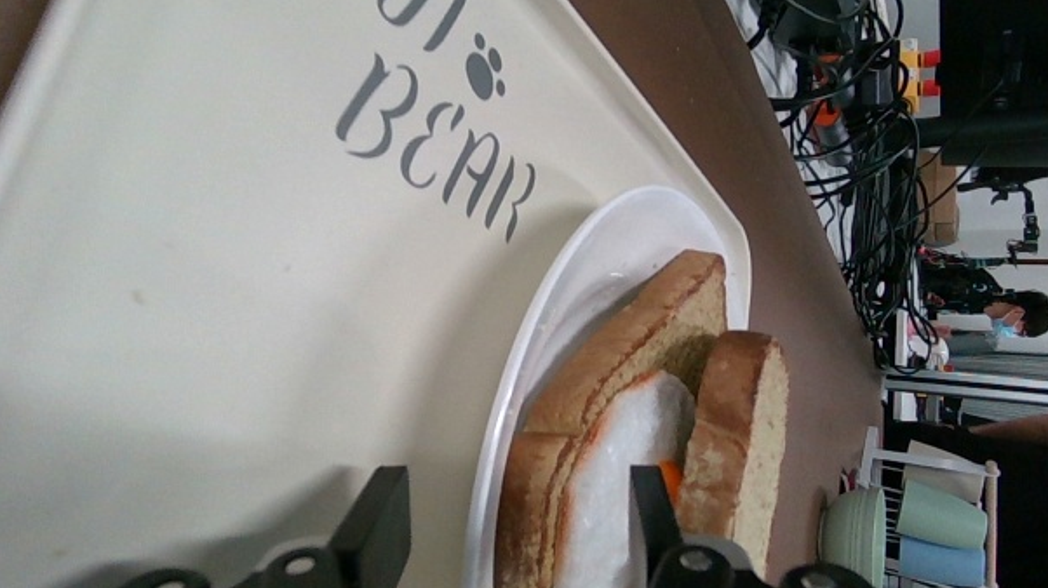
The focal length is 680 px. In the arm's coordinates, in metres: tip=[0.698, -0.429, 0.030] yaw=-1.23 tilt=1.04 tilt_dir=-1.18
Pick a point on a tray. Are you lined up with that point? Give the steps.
Tray: at (209, 308)
Where the gripper would land if it went straight down: (419, 474)
Offset right in the picture: about -0.056 m
Offset up in the picture: about 0.053 m
Picture right, in the arm's axes = (cos(yaw), sin(yaw)) = (cos(-1.23), sin(-1.23)) = (0.334, -0.942)
Picture up, in the arm's axes = (-sin(yaw), cos(yaw)) = (0.942, 0.334)
Move = offset right * picture right + offset up * picture up = -0.056 * (0.334, -0.942) + 0.053 * (0.942, 0.334) = (0.031, 0.070) m
New position = tip + move = (0.698, -0.429) + (0.031, 0.070) = (0.729, -0.359) m
Distance to move = sqrt(0.031^2 + 0.070^2) = 0.077 m
Lined up (within 0.02 m)? 0.077 >= 0.02, so no
